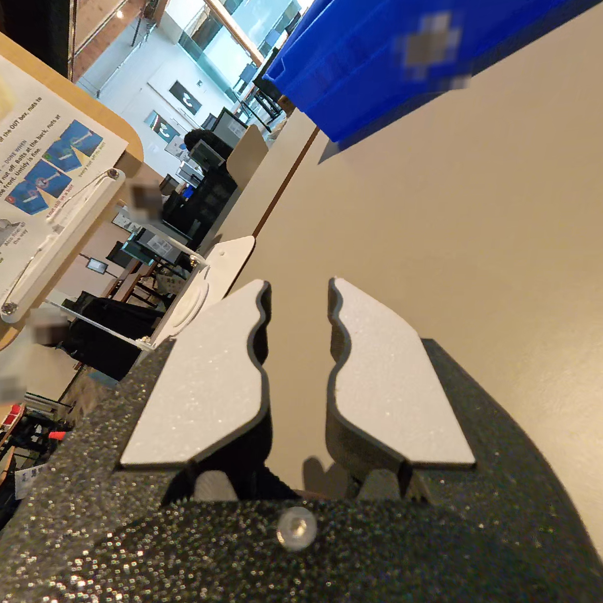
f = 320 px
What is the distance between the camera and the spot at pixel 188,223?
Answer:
about 258.5 cm
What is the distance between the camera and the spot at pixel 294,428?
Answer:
about 18.7 cm
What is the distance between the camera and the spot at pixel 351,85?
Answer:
about 31.5 cm
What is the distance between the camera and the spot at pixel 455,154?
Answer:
about 22.0 cm
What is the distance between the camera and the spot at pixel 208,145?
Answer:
about 339.0 cm
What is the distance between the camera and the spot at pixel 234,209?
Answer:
about 55.5 cm
